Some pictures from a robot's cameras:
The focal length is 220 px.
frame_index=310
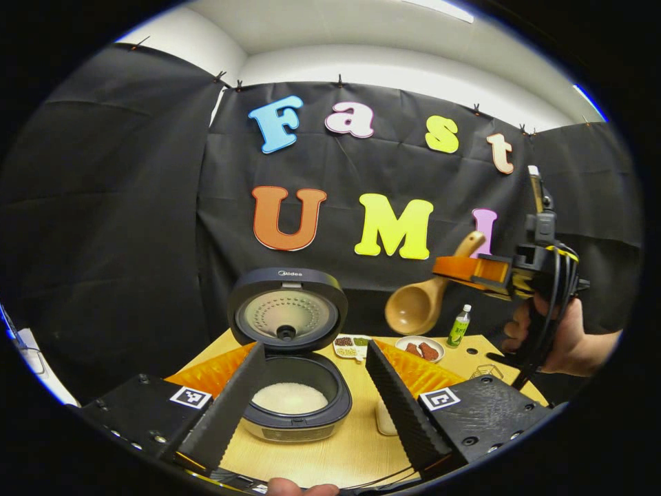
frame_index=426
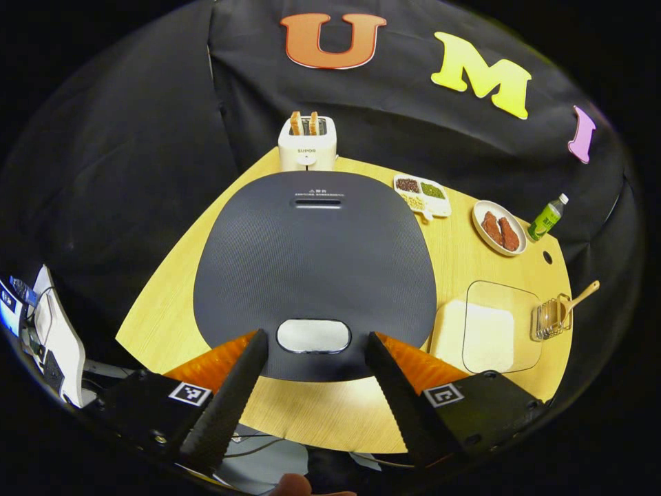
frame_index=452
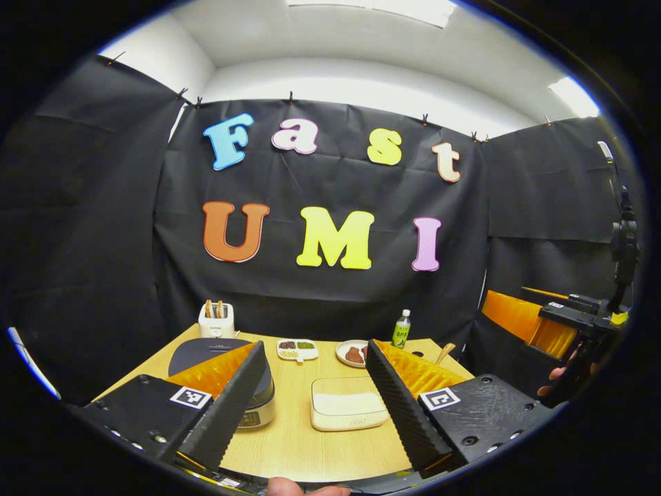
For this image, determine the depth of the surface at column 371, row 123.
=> 37.4 in
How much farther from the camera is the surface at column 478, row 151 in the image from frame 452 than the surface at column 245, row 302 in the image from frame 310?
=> 23.3 in
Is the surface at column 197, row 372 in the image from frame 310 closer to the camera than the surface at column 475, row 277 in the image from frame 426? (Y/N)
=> Y
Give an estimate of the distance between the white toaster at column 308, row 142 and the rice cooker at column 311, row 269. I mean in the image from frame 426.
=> 12.3 in
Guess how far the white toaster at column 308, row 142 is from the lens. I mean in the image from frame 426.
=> 14.6 in
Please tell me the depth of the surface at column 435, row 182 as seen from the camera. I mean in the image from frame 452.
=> 38.4 in
